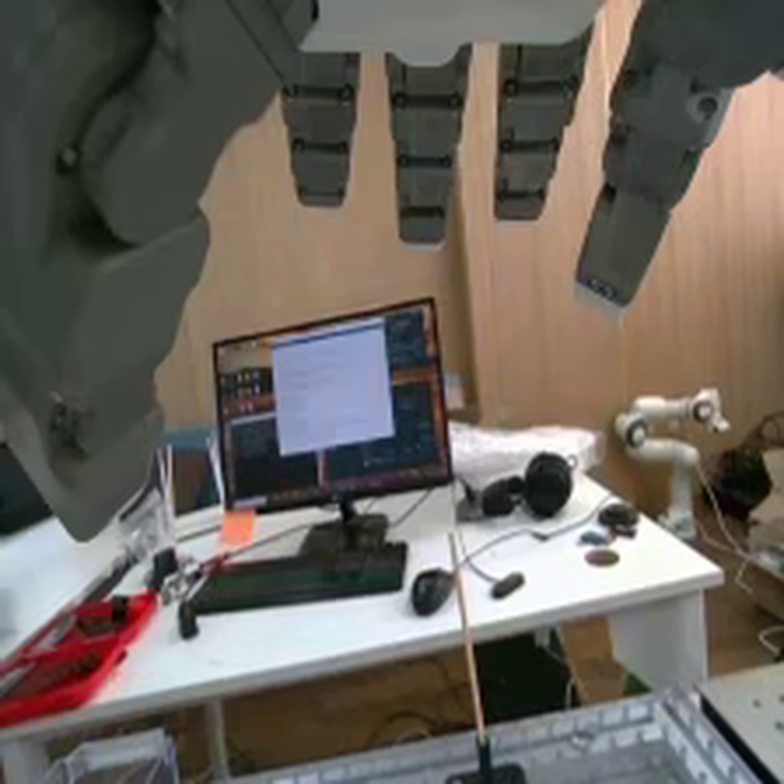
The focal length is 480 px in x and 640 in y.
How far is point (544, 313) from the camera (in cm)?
262.8
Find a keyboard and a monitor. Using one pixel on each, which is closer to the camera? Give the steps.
Keyboard: pixel (362, 572), depth ~ 93.4 cm
Monitor: pixel (348, 411), depth ~ 110.5 cm
Depths: 93.4 < 110.5
Closer to the camera: keyboard
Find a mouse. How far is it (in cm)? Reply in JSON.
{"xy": [432, 589], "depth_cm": 80.2}
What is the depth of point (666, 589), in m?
0.756
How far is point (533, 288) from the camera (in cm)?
261.8
